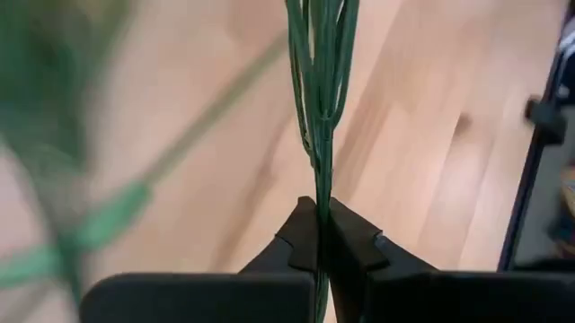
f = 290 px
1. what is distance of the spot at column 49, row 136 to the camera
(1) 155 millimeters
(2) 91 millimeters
(1)
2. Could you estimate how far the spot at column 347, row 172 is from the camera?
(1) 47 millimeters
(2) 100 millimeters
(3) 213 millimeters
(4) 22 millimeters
(3)
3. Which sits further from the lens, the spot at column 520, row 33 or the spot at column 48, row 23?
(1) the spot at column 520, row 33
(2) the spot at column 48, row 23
(1)
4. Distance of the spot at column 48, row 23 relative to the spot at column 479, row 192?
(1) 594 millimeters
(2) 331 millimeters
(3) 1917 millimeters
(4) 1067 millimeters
(2)
